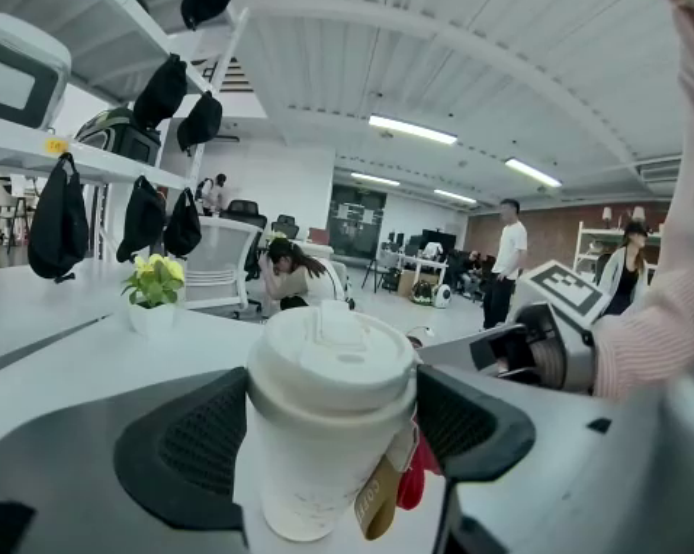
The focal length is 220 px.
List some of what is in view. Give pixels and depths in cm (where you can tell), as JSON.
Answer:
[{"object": "white lid", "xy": [331, 364]}, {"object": "small potted yellow plant", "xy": [154, 292], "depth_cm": 30.3}]

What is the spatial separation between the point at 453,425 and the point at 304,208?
467.6cm

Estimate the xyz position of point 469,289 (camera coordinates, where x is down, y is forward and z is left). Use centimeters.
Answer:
(29.3, 456.0, -270.6)

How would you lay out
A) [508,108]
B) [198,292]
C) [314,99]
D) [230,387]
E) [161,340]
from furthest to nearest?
1. [314,99]
2. [508,108]
3. [198,292]
4. [161,340]
5. [230,387]

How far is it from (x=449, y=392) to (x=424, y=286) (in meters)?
4.080

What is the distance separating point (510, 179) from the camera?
4.082 m

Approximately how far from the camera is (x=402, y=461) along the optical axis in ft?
0.361

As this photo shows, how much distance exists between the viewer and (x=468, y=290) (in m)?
4.577

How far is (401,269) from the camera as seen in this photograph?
14.738 feet

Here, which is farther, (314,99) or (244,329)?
(314,99)

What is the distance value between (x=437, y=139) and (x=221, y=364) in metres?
3.501

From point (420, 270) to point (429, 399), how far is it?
4.402 metres

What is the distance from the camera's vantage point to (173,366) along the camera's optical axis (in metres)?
0.285

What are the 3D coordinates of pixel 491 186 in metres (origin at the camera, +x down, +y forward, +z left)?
(-2.256, 4.837, -3.720)

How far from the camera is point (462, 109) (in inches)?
93.70

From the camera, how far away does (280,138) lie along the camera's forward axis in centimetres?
409.4

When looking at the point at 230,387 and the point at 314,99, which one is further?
the point at 314,99

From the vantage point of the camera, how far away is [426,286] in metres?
3.903
